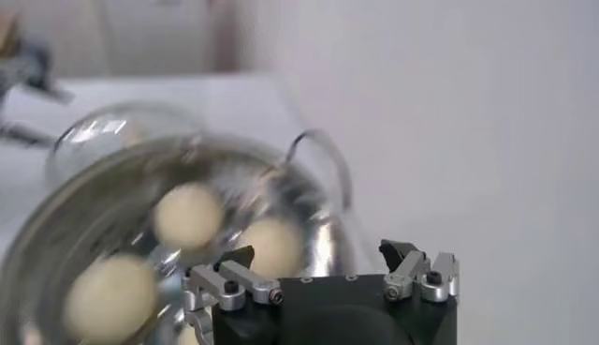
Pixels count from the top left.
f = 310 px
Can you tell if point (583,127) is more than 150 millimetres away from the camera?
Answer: yes
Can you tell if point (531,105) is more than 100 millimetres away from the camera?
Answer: yes
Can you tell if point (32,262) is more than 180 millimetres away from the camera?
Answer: yes
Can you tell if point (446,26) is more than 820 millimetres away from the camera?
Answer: no
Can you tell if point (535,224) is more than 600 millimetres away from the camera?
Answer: no
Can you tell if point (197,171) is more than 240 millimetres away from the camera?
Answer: yes
